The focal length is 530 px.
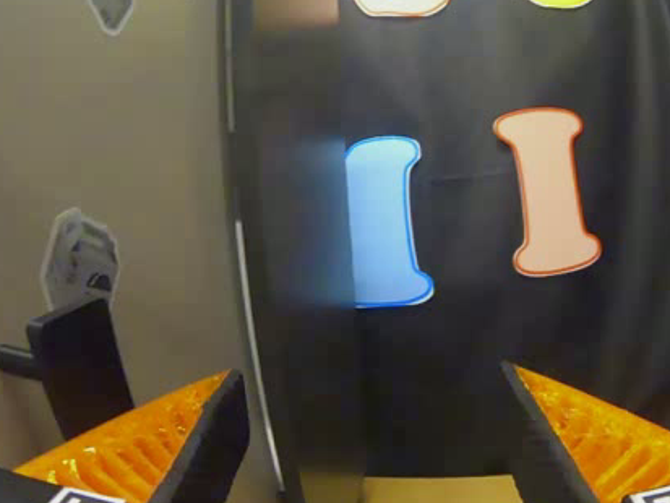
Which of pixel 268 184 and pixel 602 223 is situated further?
pixel 602 223

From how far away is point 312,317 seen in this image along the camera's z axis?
1.452ft

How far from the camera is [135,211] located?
21.0 centimetres

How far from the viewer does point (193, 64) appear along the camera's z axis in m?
0.256

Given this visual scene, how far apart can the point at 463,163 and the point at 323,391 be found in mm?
484

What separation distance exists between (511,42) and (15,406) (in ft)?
2.887

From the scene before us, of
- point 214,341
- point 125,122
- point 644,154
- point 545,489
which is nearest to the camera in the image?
point 545,489

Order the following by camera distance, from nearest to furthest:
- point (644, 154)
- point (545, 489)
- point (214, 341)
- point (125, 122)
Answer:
point (545, 489) < point (125, 122) < point (214, 341) < point (644, 154)

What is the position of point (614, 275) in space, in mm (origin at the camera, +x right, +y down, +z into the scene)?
(473, 63, 797)

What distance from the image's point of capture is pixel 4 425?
0.125 metres

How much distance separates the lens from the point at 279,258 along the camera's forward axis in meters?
0.349

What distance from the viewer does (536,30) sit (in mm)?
770

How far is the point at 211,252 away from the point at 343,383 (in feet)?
1.140

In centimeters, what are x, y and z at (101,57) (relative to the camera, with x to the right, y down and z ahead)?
(-9.4, -8.2, 17.6)

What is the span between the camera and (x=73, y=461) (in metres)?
0.096

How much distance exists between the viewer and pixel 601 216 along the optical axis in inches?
30.88

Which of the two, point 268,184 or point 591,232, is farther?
point 591,232

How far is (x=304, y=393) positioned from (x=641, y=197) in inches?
27.55

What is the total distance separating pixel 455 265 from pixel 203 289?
0.580 m

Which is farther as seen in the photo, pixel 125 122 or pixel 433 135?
pixel 433 135

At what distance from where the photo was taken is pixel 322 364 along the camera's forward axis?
47.4cm

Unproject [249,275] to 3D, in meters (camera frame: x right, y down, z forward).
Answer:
(-0.054, 0.018, 0.325)

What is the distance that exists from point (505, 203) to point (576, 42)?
14.20 inches
